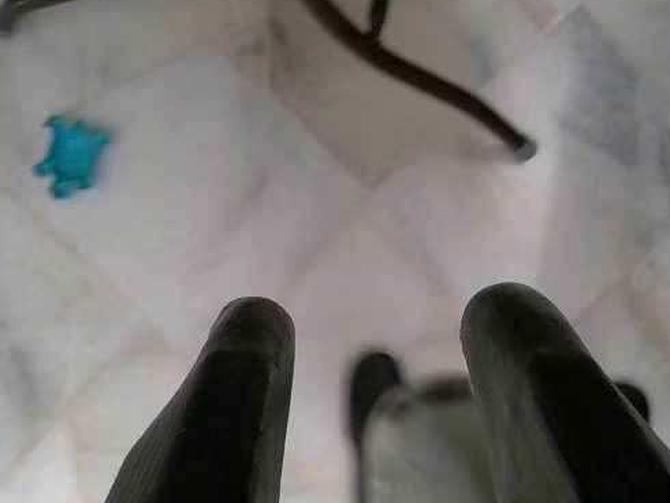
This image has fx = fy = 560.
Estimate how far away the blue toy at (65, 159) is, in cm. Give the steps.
Physical size ≈ 9.0 cm
Edges: (53, 193), (81, 121)
Size in pixels = √((81 − 53)² + (193 − 121)²) = 77 px
Distance = focal length × physical size / size in pixels = 560 × 9.0 / 77 = 65.5 cm
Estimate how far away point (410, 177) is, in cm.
64.7
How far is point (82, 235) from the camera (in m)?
0.64
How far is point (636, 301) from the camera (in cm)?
65.8
